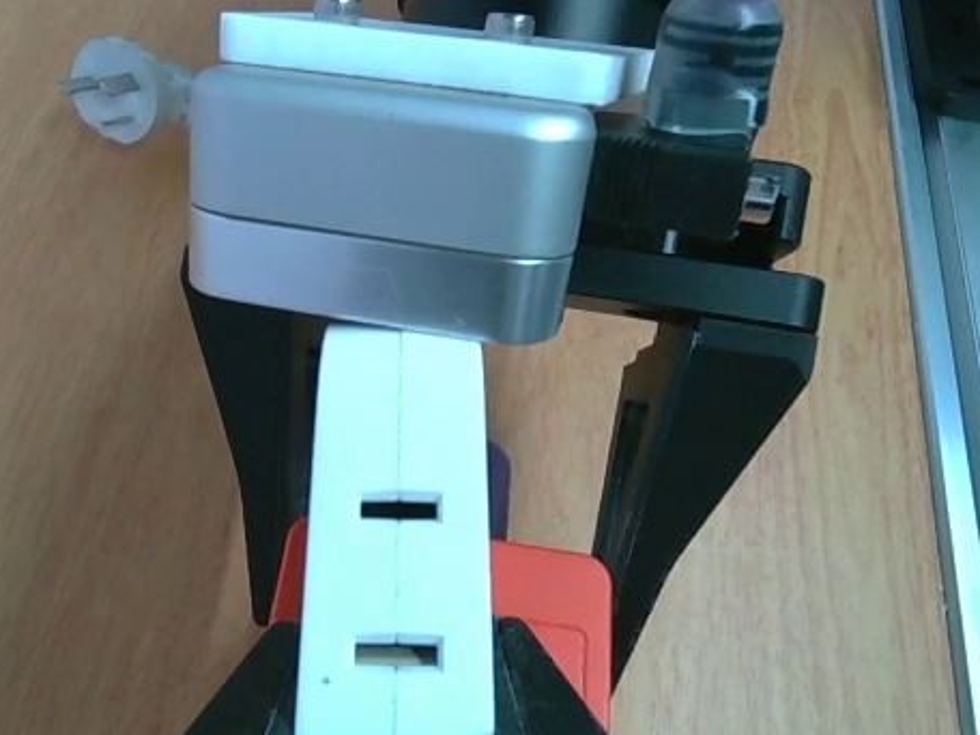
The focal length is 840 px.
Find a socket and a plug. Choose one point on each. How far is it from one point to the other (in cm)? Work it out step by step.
Socket: at (559, 598), depth ~ 14.7 cm
Plug: at (119, 89), depth ~ 27.8 cm
Offset in the image plane ~ 17.9 cm
Depth offset = 27.8 - 14.7 = 13.1 cm
Distance = sqrt(offset in the image plane**2 + depth offset**2) = sqrt(17.9**2 + 13.1**2) = 22.2 cm
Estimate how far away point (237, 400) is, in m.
0.153
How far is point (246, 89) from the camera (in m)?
0.089
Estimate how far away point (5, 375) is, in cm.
26.2
